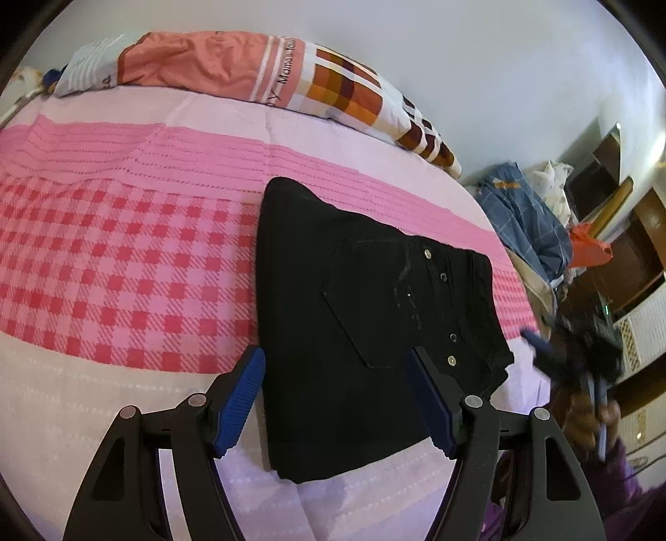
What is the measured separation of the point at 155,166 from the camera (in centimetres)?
19.9

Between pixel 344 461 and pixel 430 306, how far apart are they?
0.520ft

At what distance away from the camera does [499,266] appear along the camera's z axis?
0.50 meters

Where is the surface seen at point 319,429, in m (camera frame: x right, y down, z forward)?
(-0.008, 0.091, 0.139)

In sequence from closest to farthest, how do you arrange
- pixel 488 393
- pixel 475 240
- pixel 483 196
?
pixel 488 393 < pixel 475 240 < pixel 483 196

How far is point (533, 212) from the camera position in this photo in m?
0.69

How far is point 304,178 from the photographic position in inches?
11.76

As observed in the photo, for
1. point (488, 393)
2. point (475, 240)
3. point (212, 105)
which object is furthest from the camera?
point (475, 240)

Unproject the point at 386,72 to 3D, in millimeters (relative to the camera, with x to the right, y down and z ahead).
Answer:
(132, -524, 473)

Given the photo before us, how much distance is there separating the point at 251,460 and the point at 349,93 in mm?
550

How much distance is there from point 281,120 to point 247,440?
44.0cm

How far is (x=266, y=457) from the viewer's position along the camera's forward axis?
130 millimetres

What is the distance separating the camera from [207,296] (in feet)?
0.55

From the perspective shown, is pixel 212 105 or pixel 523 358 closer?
pixel 212 105

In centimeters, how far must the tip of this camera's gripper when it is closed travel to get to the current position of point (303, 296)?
5.5

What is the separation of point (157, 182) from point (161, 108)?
0.18m

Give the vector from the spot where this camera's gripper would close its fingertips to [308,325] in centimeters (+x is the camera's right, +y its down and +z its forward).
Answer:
(-1.6, -0.6, 3.7)

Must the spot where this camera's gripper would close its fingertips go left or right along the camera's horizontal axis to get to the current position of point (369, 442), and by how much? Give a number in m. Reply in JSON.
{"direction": "right", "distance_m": 0.025}

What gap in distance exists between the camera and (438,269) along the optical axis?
0.25 m

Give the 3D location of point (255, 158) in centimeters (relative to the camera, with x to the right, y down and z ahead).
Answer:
(-9.5, -15.0, 27.6)

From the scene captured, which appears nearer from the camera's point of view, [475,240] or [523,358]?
[523,358]

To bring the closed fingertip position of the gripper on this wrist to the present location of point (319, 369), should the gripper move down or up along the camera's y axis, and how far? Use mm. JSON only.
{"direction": "down", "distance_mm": 22}

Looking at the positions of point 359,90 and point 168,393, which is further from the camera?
point 359,90

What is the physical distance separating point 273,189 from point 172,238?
0.319ft

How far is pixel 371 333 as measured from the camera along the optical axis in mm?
188

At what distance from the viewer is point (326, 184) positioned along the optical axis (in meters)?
0.32

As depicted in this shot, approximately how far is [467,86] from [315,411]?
849mm
